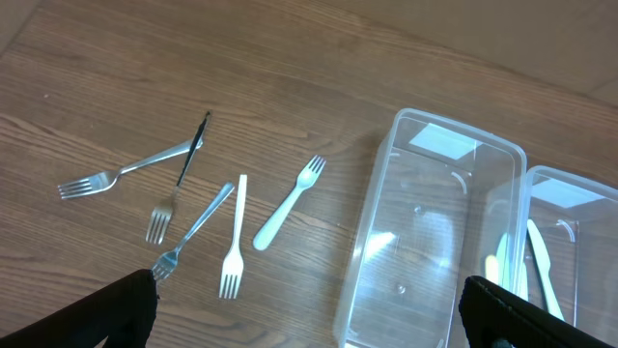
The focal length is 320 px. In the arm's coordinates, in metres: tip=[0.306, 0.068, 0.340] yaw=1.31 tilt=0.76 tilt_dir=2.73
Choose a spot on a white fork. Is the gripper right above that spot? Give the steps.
White fork: pixel (233, 267)
Going straight down, the gripper lands at: (271, 272)
Error right in the picture ~ -0.053 m
Error up in the picture ~ 0.007 m
Picture right, in the arm's axes = (cos(yaw), sin(yaw)) = (cos(1.31), sin(1.31)) = (0.258, 0.966)
Picture up, in the arm's axes = (-sin(yaw), cos(yaw)) = (-0.966, 0.258)
Move = error right * picture right + error up * picture up = -0.053 * (0.258, 0.966) + 0.007 * (-0.966, 0.258) = (-0.020, -0.049) m
New position = tip + move = (0.306, 0.068) + (-0.020, -0.049) = (0.286, 0.019) m
Length of the move = sqrt((-0.020)**2 + (-0.049)**2) = 0.053 m
Lined up (within 0.02 m)? 0.053 >= 0.02, so no
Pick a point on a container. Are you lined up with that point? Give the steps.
Container: pixel (442, 217)
Going straight down, the gripper lands at: (271, 272)
Error right in the picture ~ 0.256 m
Error up in the picture ~ 0.083 m
Picture right, in the arm's axes = (cos(yaw), sin(yaw)) = (cos(1.31), sin(1.31)) = (0.258, 0.966)
Picture up, in the arm's axes = (-sin(yaw), cos(yaw)) = (-0.966, 0.258)
Move = error right * picture right + error up * picture up = 0.256 * (0.258, 0.966) + 0.083 * (-0.966, 0.258) = (-0.014, 0.269) m
New position = tip + move = (0.306, 0.068) + (-0.014, 0.269) = (0.292, 0.337) m
Length of the move = sqrt((-0.014)**2 + 0.269**2) = 0.269 m
Lined up (within 0.02 m)? 0.269 >= 0.02, so no
